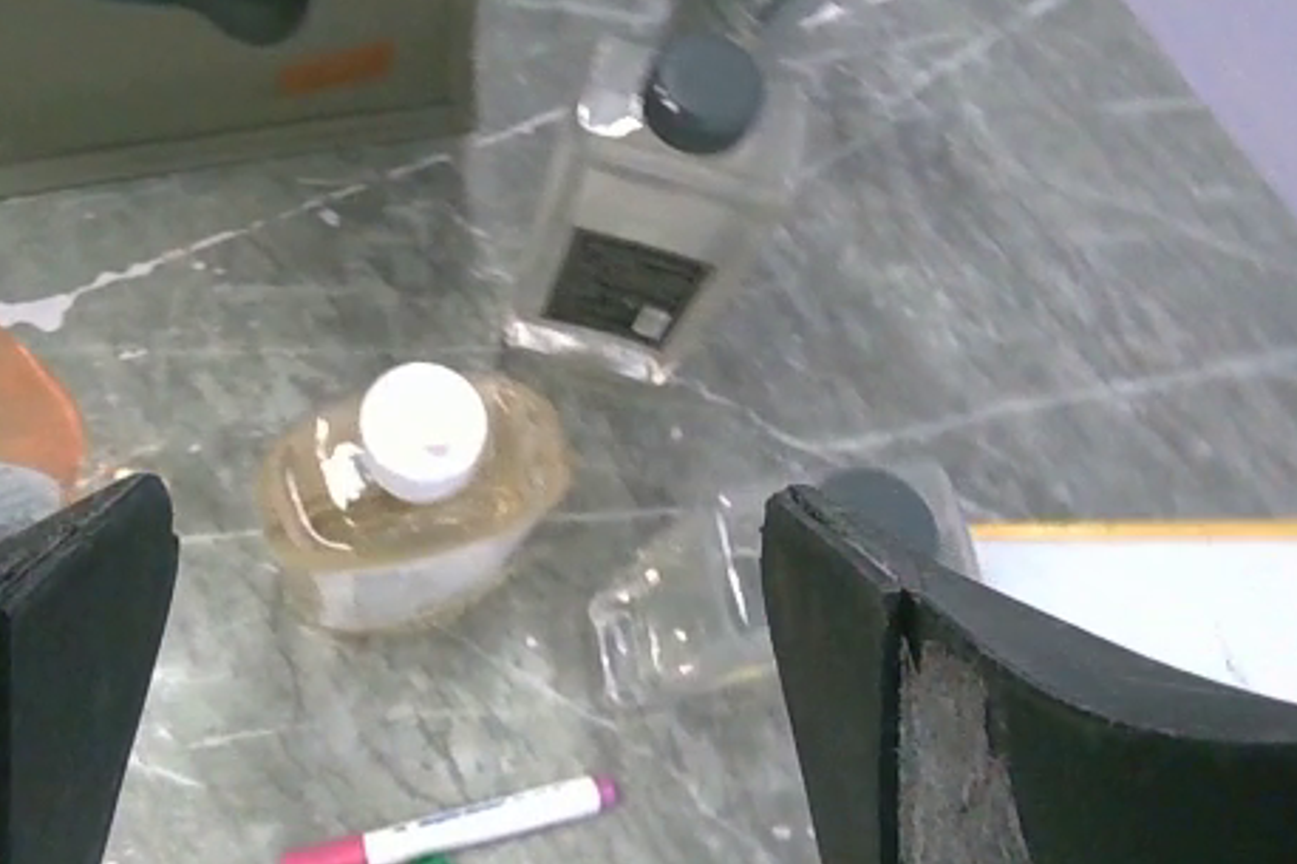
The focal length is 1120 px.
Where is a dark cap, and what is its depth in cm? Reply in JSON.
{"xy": [700, 106], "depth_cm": 32.0}
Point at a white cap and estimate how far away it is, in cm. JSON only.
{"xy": [423, 417], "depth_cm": 26.6}
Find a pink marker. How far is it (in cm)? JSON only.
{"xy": [576, 800], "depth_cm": 40.7}
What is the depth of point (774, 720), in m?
0.436
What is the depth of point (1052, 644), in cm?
9.1
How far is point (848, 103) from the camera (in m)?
0.554
